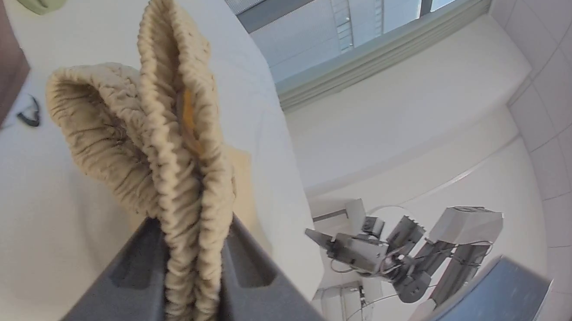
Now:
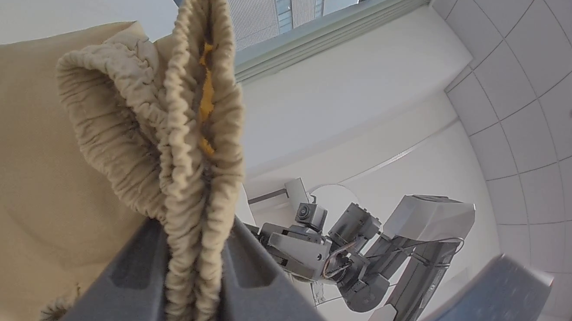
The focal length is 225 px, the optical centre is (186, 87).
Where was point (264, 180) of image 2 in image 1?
[326, 199]
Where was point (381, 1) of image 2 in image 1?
[441, 15]
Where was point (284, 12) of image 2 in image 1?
[345, 31]
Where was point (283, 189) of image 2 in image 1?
[343, 209]
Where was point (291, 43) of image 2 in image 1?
[353, 61]
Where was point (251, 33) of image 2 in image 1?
[313, 53]
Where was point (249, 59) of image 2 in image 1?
[311, 80]
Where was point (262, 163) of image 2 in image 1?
[323, 182]
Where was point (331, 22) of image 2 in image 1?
[392, 39]
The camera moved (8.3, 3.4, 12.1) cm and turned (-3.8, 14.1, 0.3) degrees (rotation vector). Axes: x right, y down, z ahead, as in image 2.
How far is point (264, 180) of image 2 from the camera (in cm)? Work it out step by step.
Match in image 1: (326, 199)
Lens distortion: too large to triangulate
Depth ≈ 222.0 cm
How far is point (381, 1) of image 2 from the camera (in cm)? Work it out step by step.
Match in image 1: (441, 15)
Lens distortion: too large to triangulate
Depth ≈ 149.8 cm
